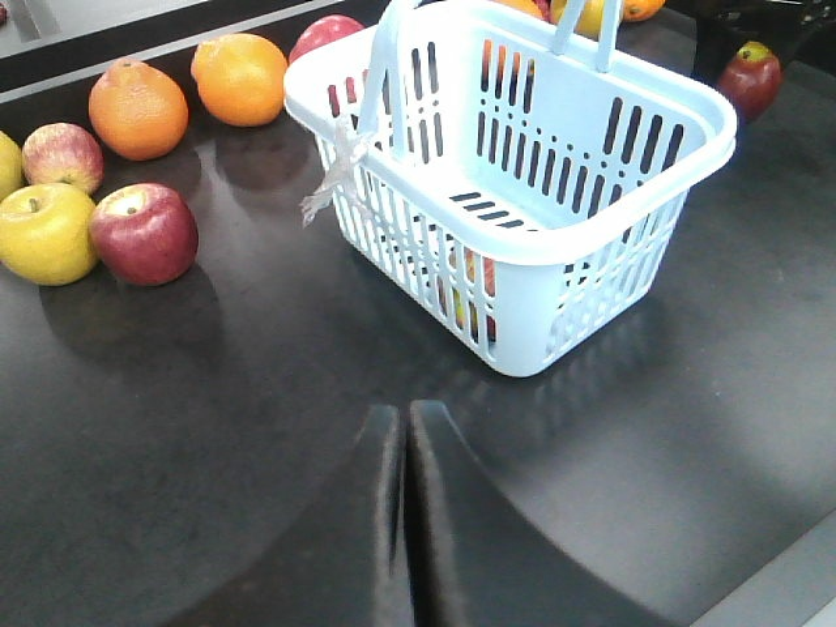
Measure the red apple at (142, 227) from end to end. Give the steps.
Physical size ~ 8.3 cm
Edges: (123, 189), (169, 281)
Apparent size = sqrt((169 - 123)**2 + (281 - 189)**2) = 103 px
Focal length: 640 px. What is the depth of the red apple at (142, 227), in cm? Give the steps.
Depth = focal length * physical size / apparent size = 640 * 8.3 / 103 = 51.6 cm
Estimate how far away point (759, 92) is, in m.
0.577
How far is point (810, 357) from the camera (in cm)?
44.1
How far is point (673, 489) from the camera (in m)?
0.383
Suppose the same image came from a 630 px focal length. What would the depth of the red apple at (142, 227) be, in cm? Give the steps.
Depth = focal length * physical size / apparent size = 630 * 8.3 / 103 = 50.8 cm
